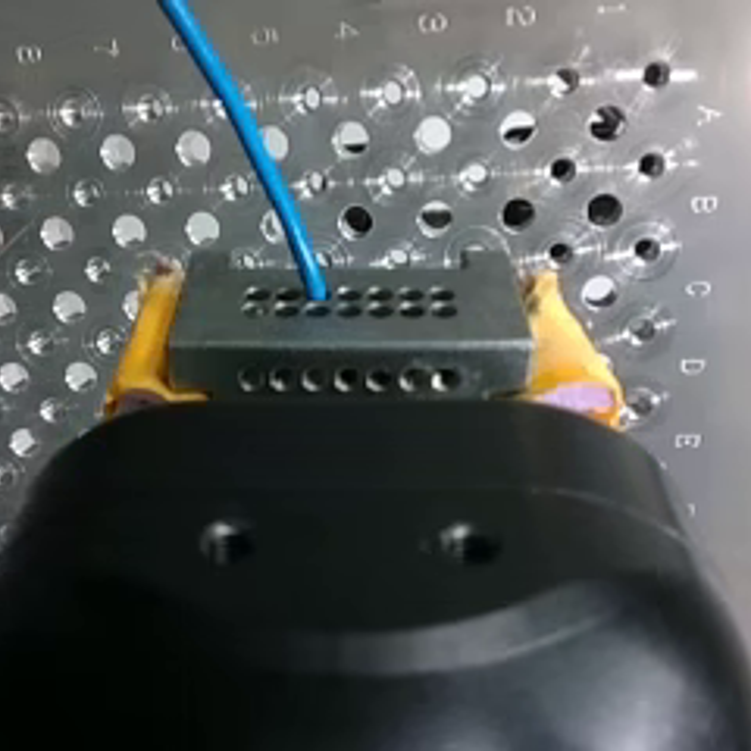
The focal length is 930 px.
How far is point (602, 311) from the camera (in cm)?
23.4
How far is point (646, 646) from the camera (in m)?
0.071
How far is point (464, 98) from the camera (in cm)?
22.3
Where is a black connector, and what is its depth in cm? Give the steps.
Pixel: (355, 320)
Edges: (173, 323), (527, 323)
Apparent size = 527 - 173 = 354 px
Actual size: about 4.7 cm
Distance = focal length * actual size / apparent size = 930 * 4.7 / 354 = 12.3 cm
